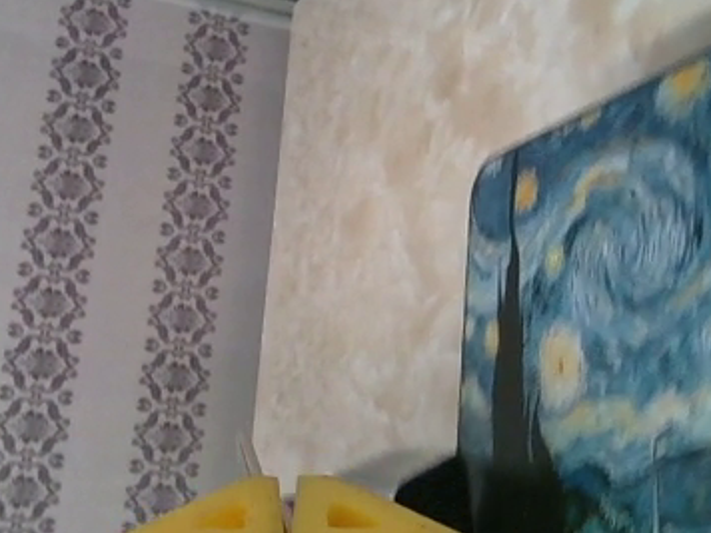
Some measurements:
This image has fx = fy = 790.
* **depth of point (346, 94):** 0.63m
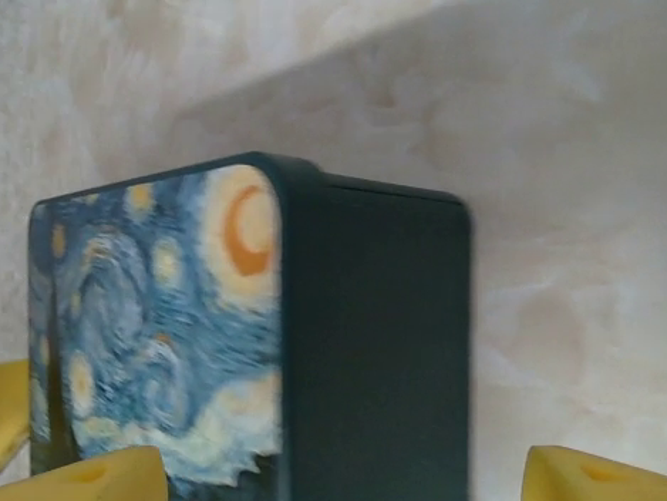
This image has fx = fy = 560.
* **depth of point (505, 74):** 0.16m
